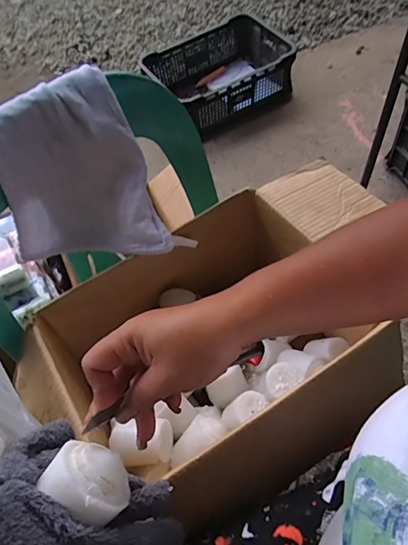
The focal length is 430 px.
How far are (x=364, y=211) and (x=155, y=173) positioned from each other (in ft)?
2.49

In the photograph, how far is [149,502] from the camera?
0.36 metres

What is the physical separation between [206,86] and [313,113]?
47.9 cm

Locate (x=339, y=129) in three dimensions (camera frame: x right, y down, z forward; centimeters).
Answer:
(50.8, -53.9, 160.3)

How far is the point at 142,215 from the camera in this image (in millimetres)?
584

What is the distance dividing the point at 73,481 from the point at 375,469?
183 mm

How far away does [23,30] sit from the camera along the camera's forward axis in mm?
2201

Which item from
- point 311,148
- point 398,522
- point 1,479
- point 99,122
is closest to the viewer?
point 398,522

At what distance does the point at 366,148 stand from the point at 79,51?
1402mm

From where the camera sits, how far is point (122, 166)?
0.59 metres

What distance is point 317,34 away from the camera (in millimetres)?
1996

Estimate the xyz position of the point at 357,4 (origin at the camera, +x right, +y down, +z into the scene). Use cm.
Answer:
(75.7, -132.0, 209.8)

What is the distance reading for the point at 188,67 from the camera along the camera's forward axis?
1814 millimetres

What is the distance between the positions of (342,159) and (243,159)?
0.35 m

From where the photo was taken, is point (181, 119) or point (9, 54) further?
point (9, 54)

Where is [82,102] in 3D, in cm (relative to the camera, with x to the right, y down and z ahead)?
(-15.2, -21.2, 53.3)

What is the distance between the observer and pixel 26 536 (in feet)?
0.82

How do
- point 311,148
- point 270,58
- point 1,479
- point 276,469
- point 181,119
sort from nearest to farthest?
point 1,479, point 276,469, point 181,119, point 311,148, point 270,58

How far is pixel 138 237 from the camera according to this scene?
584 mm

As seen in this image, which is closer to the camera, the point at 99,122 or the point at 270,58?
the point at 99,122

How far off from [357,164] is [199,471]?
1.34 metres

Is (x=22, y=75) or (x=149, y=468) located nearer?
(x=149, y=468)

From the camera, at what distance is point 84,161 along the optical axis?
572 millimetres
